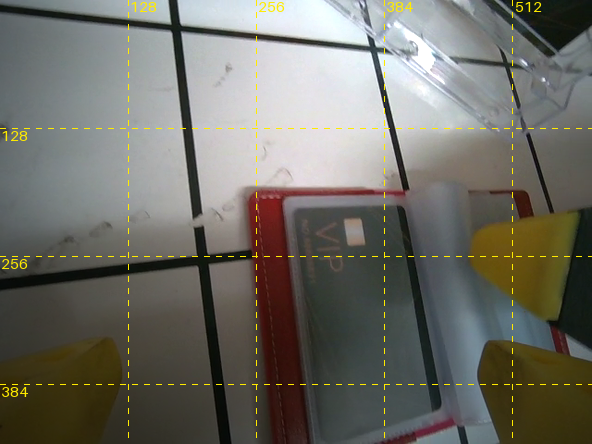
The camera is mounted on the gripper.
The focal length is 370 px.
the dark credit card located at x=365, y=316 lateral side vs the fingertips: Right
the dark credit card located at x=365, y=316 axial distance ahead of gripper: 1.7in
